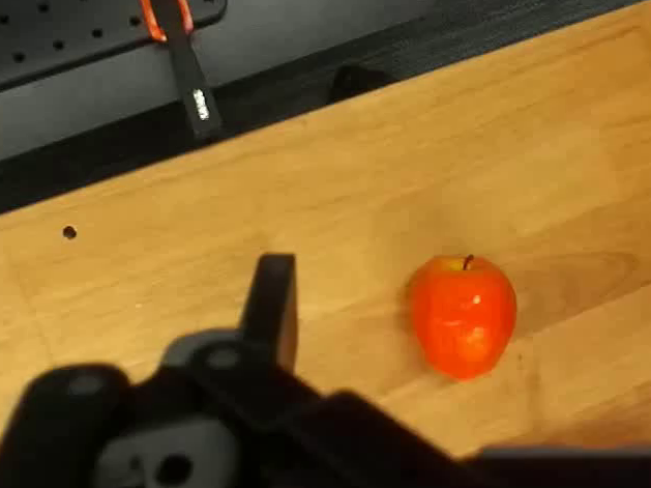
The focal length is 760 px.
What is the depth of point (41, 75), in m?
0.496
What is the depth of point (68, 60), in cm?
49.5
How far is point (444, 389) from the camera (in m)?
0.580
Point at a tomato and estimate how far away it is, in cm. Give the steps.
Location: (464, 321)
Opposite edges: (461, 256), (461, 380)
Size in pixels = 380 - 256 = 124 px
Real size ≈ 8.7 cm
Distance from the camera = focal length · real size / size in pixels = 760 · 8.7 / 124 = 53.3 cm
